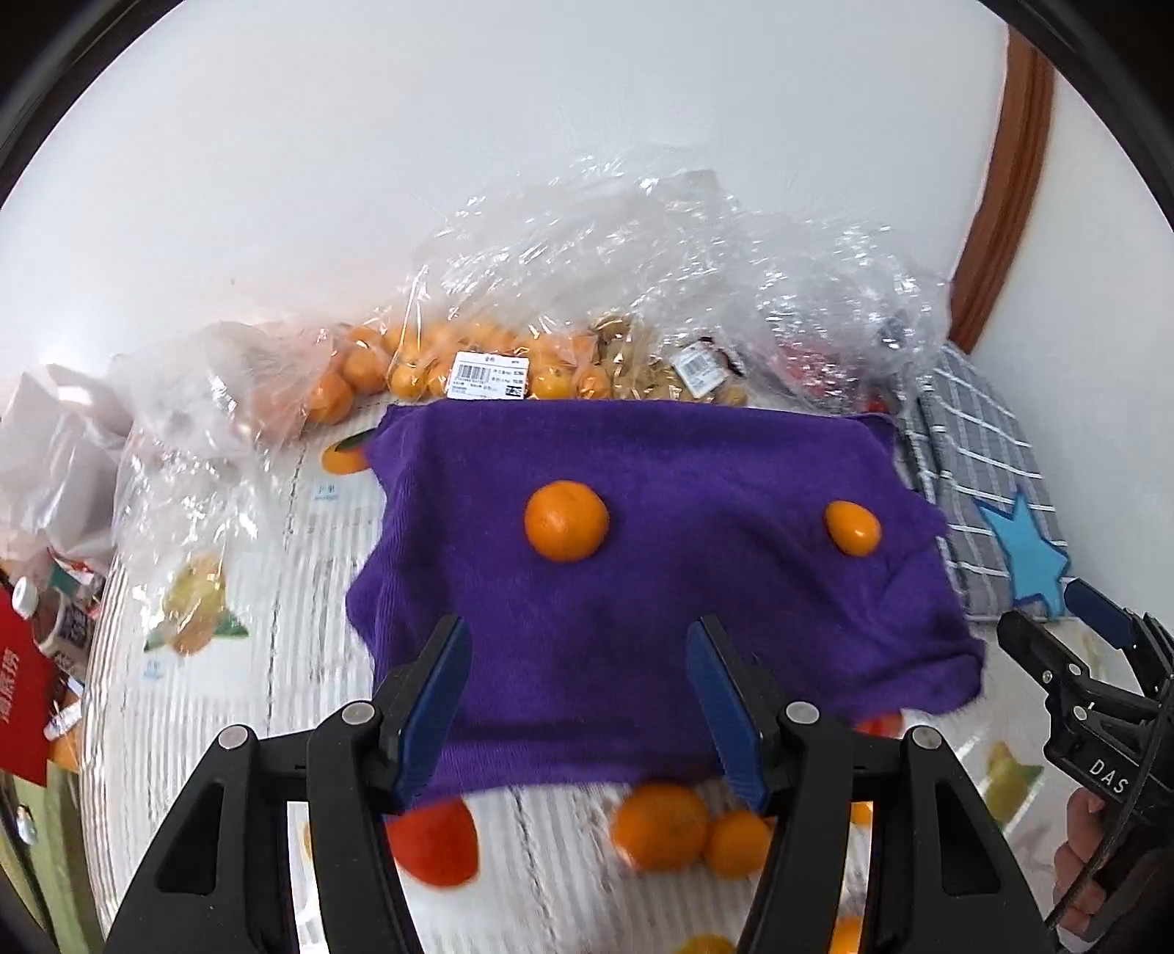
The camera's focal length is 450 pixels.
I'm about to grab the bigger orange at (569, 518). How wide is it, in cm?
Around 4.4 cm across.

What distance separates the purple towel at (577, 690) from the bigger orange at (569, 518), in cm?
approx 8.5 cm

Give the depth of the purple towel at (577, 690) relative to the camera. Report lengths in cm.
It's 20.2 cm away.

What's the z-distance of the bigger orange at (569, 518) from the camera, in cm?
It's 22.5 cm away.

